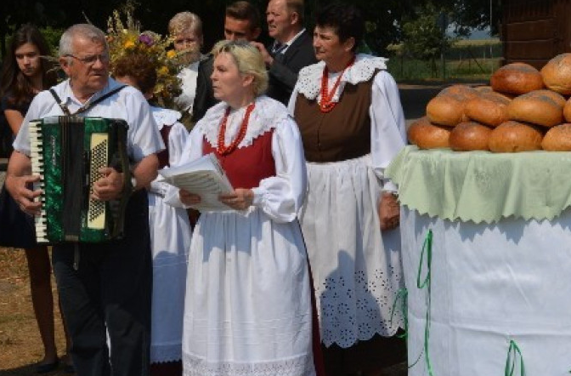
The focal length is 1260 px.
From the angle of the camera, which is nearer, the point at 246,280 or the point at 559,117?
the point at 559,117

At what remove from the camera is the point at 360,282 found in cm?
623

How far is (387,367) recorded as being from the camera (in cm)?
709

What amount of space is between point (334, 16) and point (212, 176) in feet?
4.65

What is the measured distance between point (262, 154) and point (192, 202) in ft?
1.24

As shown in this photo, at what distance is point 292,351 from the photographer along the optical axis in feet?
18.0

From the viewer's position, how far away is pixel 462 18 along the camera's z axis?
65632 mm

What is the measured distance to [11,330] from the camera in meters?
8.73

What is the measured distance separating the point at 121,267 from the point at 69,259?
23cm

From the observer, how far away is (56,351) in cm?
758

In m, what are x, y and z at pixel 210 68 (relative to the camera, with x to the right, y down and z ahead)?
(-0.42, -0.67, 7.06)

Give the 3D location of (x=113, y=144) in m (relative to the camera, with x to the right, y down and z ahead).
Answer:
(-0.72, -0.18, 5.26)

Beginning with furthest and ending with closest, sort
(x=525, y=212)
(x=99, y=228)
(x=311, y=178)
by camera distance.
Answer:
(x=311, y=178) → (x=99, y=228) → (x=525, y=212)

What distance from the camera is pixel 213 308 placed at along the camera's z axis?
5480 millimetres

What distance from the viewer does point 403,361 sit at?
21.4 feet

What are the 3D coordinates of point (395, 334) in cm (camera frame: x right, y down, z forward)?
(55, 74, 632)

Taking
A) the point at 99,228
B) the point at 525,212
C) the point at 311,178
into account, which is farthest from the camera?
the point at 311,178

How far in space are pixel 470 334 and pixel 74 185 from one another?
1.78m

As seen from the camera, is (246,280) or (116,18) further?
(116,18)

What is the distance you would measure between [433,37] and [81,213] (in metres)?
48.8

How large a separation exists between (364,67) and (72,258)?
1748mm

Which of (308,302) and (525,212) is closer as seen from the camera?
(525,212)

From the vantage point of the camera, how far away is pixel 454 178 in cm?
468
